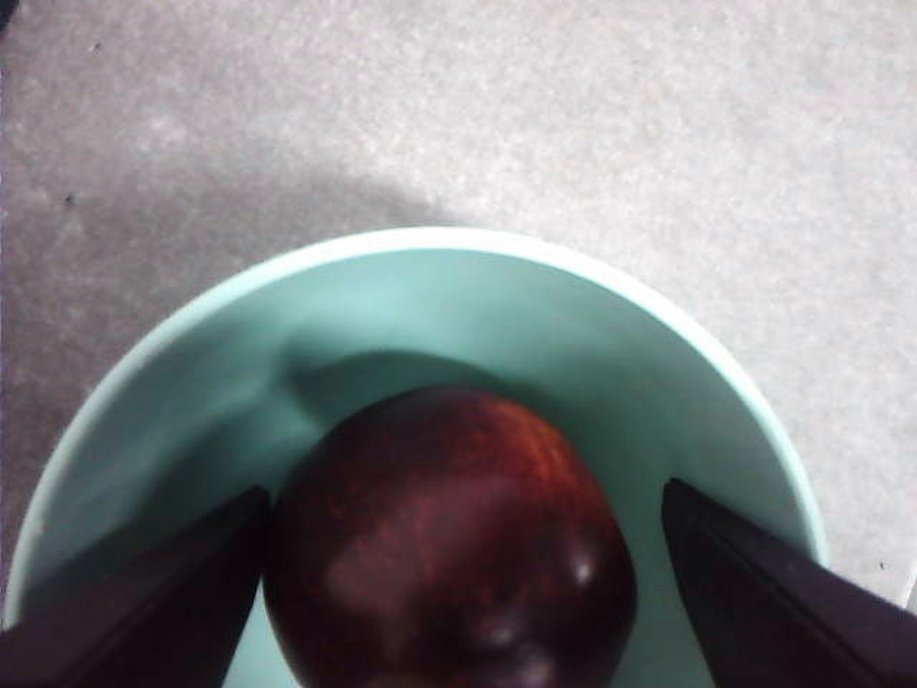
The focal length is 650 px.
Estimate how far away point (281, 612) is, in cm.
10.3
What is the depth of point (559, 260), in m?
0.097
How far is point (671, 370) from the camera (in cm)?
11.0
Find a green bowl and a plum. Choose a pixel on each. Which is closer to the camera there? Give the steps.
Green bowl: at (431, 308), depth ≈ 12.4 cm
Plum: at (452, 536), depth ≈ 9.5 cm
Comparison: 9.5 < 12.4
Closer to the camera: plum
